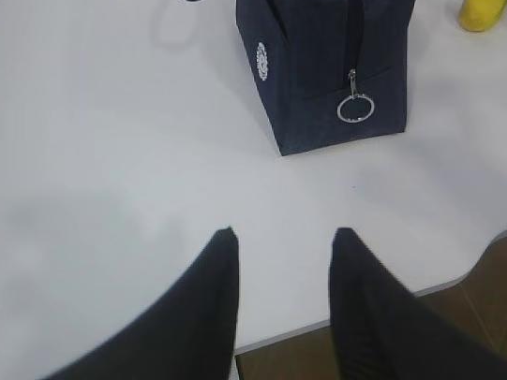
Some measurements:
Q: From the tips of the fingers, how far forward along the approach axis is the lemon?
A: About 0.389 metres.
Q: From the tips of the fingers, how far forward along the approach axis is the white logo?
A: About 0.304 metres.
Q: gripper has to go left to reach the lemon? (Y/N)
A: N.
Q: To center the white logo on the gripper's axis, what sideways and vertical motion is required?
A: Left: 0.017 metres, up: 0.003 metres.
